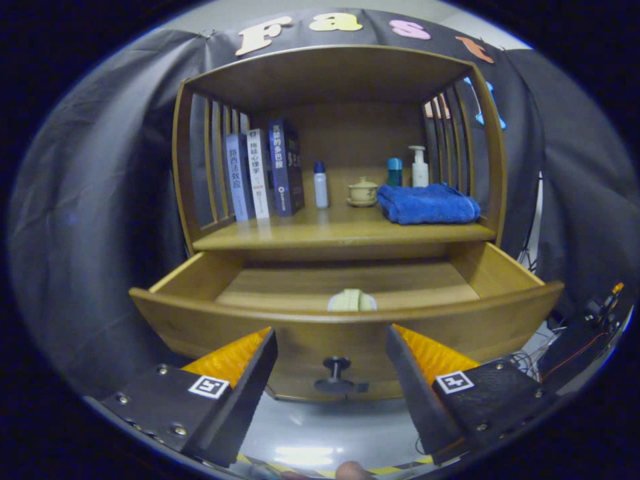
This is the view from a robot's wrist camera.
The scene depth at point (397, 299) is 13.4 inches.
The difference in camera distance, point (197, 171) minus the countertop located at (327, 230), is 12.7 inches.
Measured from the camera, the dark matt knob located at (335, 365) is 6.7 inches away.
The range from the camera to the glazed ceramic cup located at (361, 191) is 20.5 inches.
Of the pair point (252, 142) and point (349, 334), the one farther out is point (252, 142).
Straight-line distance, the glazed ceramic cup located at (361, 191) to point (313, 353): 17.5 inches.
The distance between the camera and point (285, 283) comes out to 17.0 inches.
Along the camera's viewing axis, point (313, 353) is 6.9 inches out.
